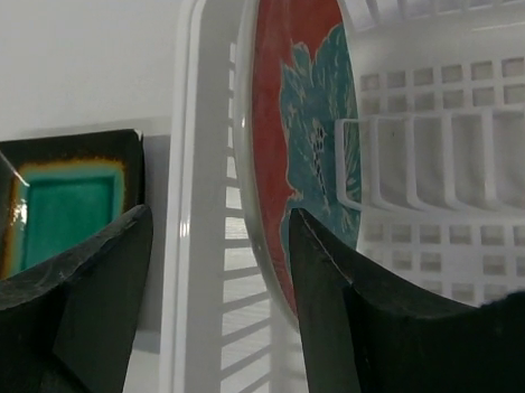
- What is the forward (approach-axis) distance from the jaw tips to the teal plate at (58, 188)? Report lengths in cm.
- Around 19 centimetres
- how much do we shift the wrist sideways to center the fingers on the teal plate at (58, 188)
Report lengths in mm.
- 182 millimetres left
